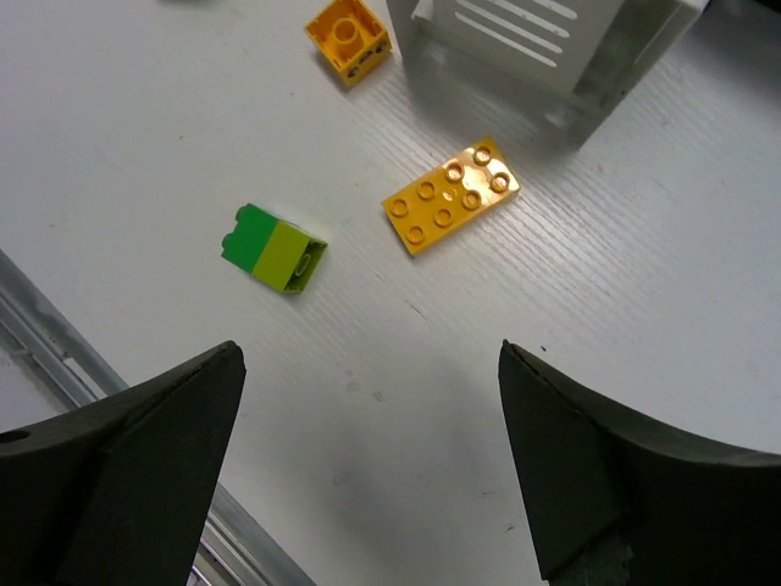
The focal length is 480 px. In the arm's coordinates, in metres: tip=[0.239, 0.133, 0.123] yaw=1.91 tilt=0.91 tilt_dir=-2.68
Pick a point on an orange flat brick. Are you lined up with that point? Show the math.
Orange flat brick: pixel (449, 195)
Where the gripper would land if it went straight down: (411, 332)
Error right in the picture: about 0.021 m
Error up in the picture: about 0.069 m
Picture right, in the arm's axes = (cos(yaw), sin(yaw)) = (cos(1.91), sin(1.91)) = (-0.333, 0.943)
Picture up, in the arm's axes = (-sin(yaw), cos(yaw)) = (-0.943, -0.333)
Move = error right * picture right + error up * picture up = 0.021 * (-0.333, 0.943) + 0.069 * (-0.943, -0.333) = (-0.072, -0.003) m
Goal = tip + move = (0.239, 0.133) + (-0.072, -0.003) = (0.167, 0.130) m
Distance to move = sqrt((-0.072)^2 + (-0.003)^2) = 0.072 m
Lined up (within 0.02 m)? 0.072 >= 0.02, so no
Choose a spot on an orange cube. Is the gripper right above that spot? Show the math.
Orange cube: pixel (348, 37)
Where the gripper would land if it went straight down: (411, 332)
Error right in the picture: about -0.032 m
Error up in the picture: about 0.156 m
Picture right, in the arm's axes = (cos(yaw), sin(yaw)) = (cos(1.91), sin(1.91)) = (-0.333, 0.943)
Picture up, in the arm's axes = (-sin(yaw), cos(yaw)) = (-0.943, -0.333)
Move = error right * picture right + error up * picture up = -0.032 * (-0.333, 0.943) + 0.156 * (-0.943, -0.333) = (-0.136, -0.082) m
Goal = tip + move = (0.239, 0.133) + (-0.136, -0.082) = (0.103, 0.051) m
Distance to move = sqrt((-0.136)^2 + (-0.082)^2) = 0.159 m
Lined up (within 0.02 m)? 0.159 >= 0.02, so no
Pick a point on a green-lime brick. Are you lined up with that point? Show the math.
Green-lime brick: pixel (275, 248)
Where the gripper would land if it went straight down: (411, 332)
Error right in the picture: about -0.066 m
Error up in the picture: about 0.042 m
Picture right, in the arm's axes = (cos(yaw), sin(yaw)) = (cos(1.91), sin(1.91)) = (-0.333, 0.943)
Picture up, in the arm's axes = (-sin(yaw), cos(yaw)) = (-0.943, -0.333)
Move = error right * picture right + error up * picture up = -0.066 * (-0.333, 0.943) + 0.042 * (-0.943, -0.333) = (-0.018, -0.076) m
Goal = tip + move = (0.239, 0.133) + (-0.018, -0.076) = (0.221, 0.057) m
Distance to move = sqrt((-0.018)^2 + (-0.076)^2) = 0.078 m
Lined up (within 0.02 m)? 0.078 >= 0.02, so no
